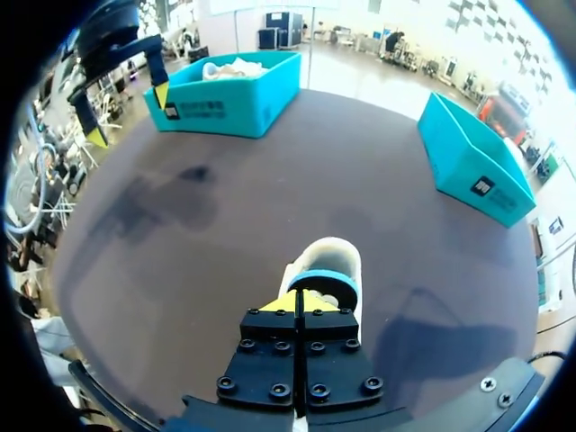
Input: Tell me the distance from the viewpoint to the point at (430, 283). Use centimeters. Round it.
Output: It's 24 centimeters away.
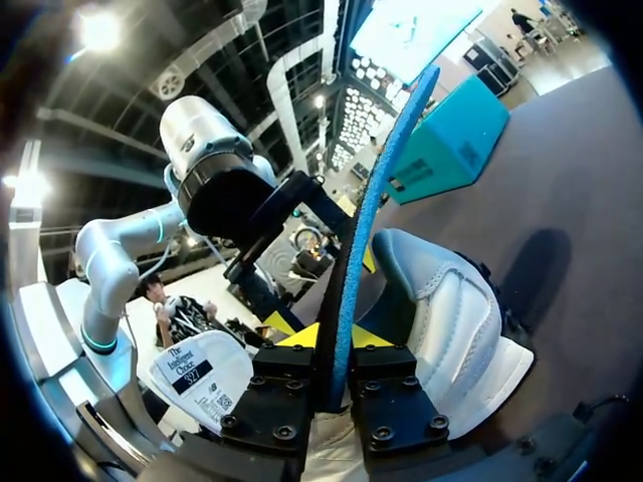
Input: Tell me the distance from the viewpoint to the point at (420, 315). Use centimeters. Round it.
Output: It's 8 centimeters away.
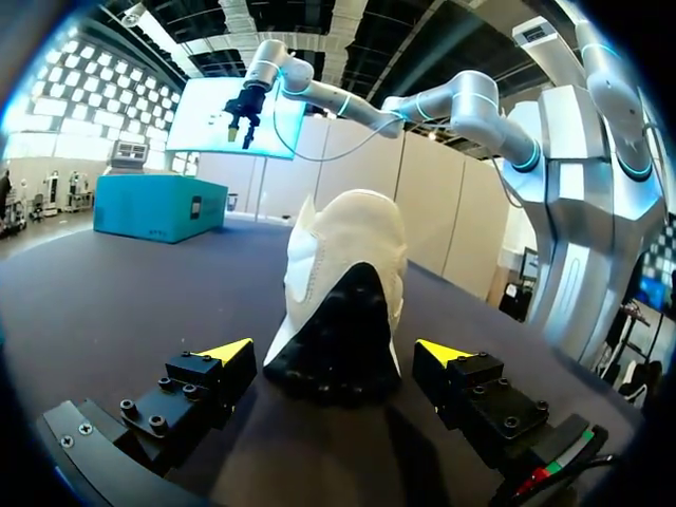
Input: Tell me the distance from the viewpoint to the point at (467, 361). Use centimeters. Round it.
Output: It's 7 centimeters away.
